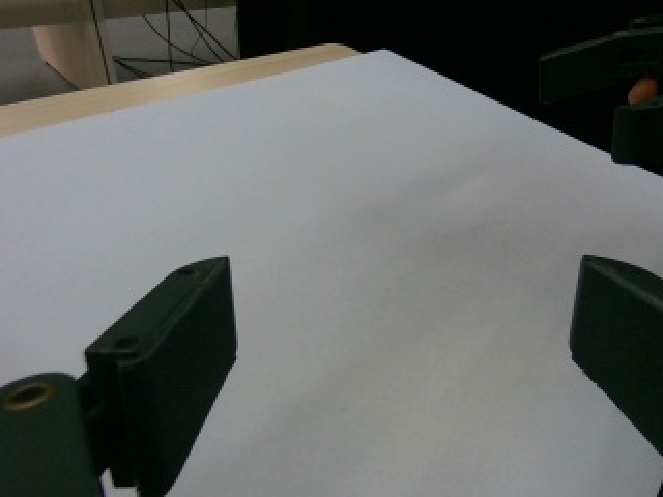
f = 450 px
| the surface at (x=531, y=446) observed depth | 9in |
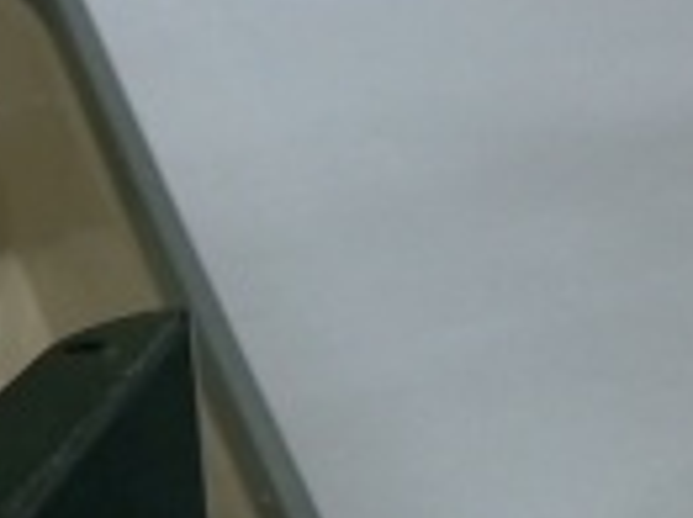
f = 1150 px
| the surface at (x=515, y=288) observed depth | 12in |
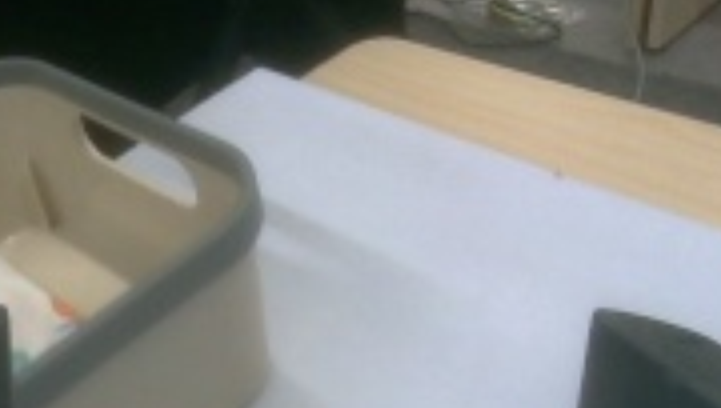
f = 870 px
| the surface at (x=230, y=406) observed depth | 12in |
